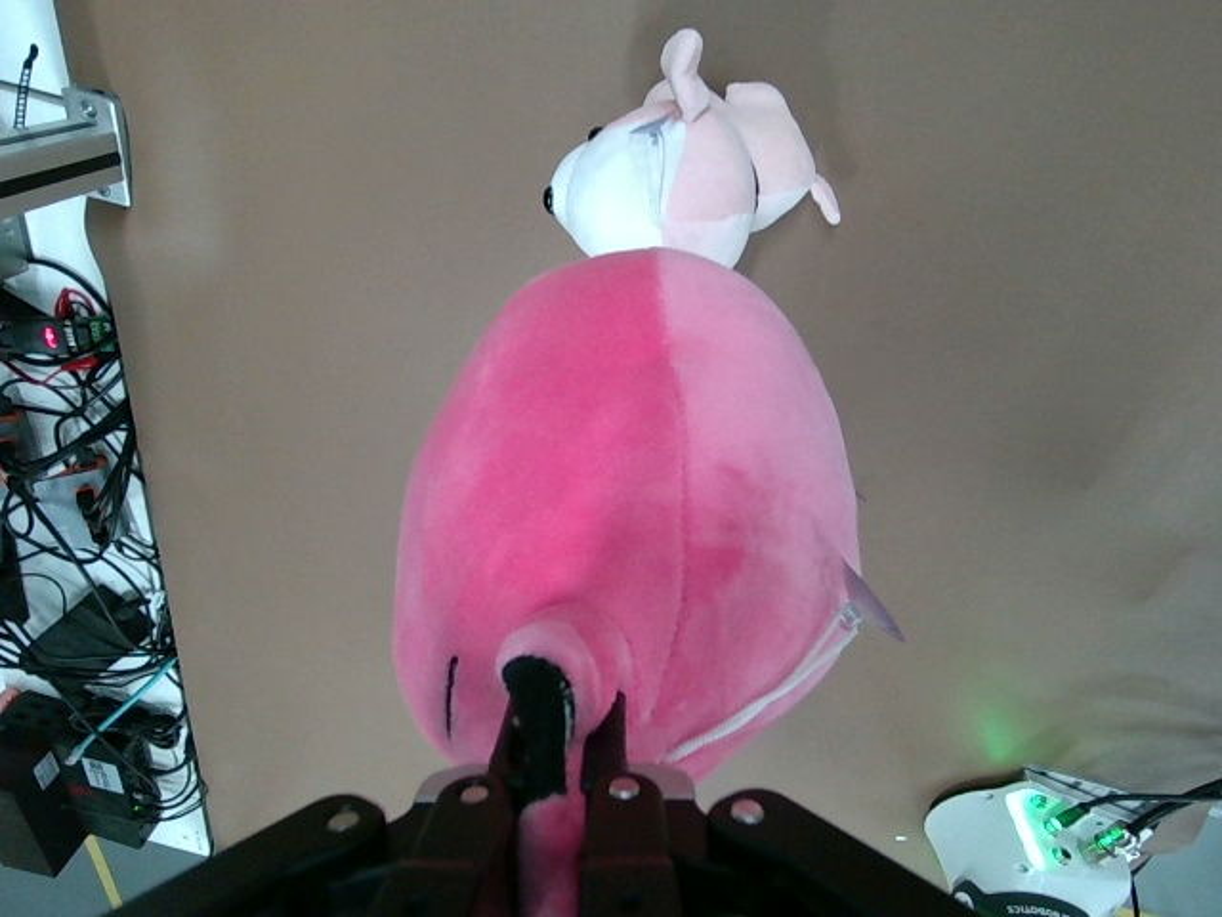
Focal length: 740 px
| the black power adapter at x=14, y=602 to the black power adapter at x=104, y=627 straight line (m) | 0.115 |
